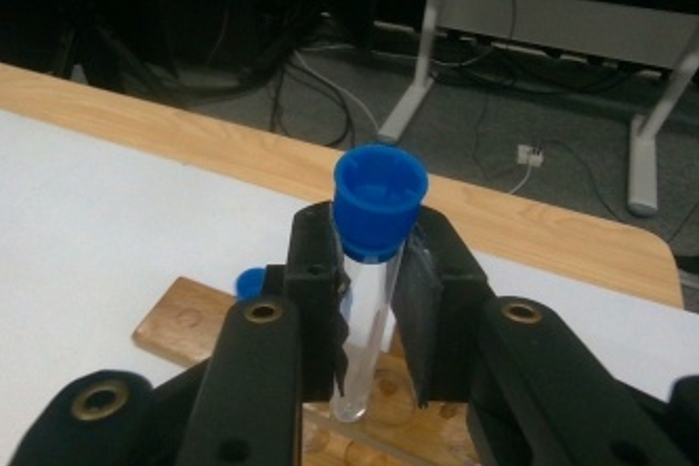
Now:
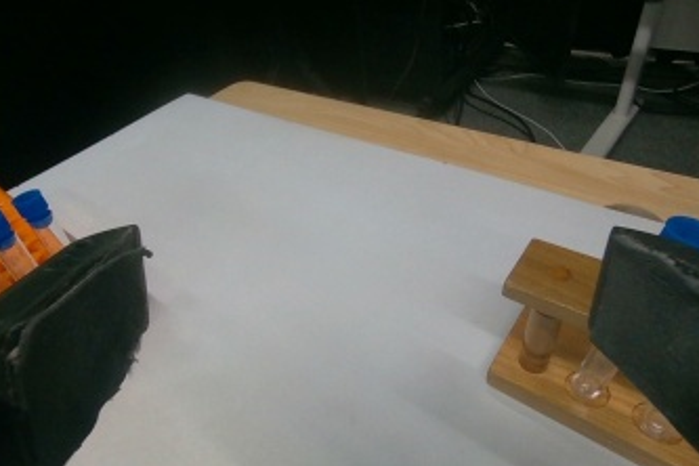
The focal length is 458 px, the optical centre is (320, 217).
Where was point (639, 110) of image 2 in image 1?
[434, 82]
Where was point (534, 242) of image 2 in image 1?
[179, 280]
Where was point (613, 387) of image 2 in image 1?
hidden
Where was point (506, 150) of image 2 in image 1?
[257, 144]
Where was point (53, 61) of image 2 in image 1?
out of view
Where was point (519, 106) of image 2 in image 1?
[335, 76]
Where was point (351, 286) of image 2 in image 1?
[52, 320]
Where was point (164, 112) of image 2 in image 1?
out of view
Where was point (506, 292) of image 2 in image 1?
[137, 342]
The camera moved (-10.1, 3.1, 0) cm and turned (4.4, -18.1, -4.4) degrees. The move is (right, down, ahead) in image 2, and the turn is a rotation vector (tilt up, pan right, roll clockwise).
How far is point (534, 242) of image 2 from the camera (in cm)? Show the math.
Same point in image 1: (179, 280)
Lens distortion: small
Without the rotation = (179, 280) rotated by (-4.4, 18.1, 4.4) degrees = (321, 308)
Shift in x = 321 - 534 = -213 px
Pixels from centre = 321 - 320 = 1 px
Depth = (focal length · move right - pixels from centre · move ahead) / shift = (458 · (-10.1) - 1 · 0) / (-213) = (-4625.8 - 0) / (-213) = -4625.8 / (-213) = 21.7 cm
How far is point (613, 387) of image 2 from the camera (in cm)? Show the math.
Same point in image 1: hidden, so can't triangulate
Depth by eye ≈ 22.7 cm
